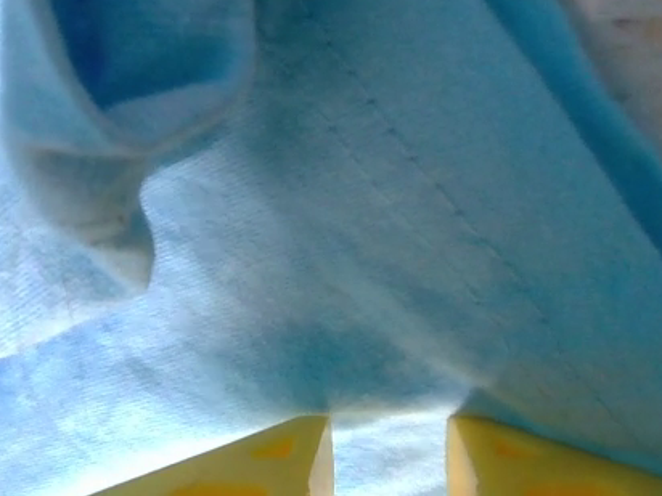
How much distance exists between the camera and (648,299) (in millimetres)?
69

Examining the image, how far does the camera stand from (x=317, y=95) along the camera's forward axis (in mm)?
74

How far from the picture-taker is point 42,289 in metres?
0.104

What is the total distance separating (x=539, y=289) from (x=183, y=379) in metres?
0.061

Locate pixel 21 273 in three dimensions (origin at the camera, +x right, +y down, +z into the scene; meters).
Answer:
(-0.049, 0.004, 0.104)

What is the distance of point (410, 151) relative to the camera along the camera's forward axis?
73mm

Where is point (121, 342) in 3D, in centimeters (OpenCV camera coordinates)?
(-3.5, 1.6, 11.0)

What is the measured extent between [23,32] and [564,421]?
84mm

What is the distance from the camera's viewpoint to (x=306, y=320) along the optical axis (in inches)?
3.60

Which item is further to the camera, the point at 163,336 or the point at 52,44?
the point at 163,336

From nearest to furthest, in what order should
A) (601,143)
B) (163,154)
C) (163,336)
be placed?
(601,143), (163,154), (163,336)

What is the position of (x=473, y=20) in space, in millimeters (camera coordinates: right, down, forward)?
(15, -24, 63)

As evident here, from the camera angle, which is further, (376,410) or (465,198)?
(376,410)

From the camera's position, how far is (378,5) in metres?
0.067

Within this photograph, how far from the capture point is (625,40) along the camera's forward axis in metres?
0.057

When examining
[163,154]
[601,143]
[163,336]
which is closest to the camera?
[601,143]

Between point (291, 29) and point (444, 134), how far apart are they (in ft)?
0.070

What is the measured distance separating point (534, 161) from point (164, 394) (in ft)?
0.243

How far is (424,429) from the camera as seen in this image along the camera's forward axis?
95 millimetres

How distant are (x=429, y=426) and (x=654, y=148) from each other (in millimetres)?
53

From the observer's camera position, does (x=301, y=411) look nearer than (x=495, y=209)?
No

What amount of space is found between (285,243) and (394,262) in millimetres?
16

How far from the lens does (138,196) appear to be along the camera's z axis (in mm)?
91
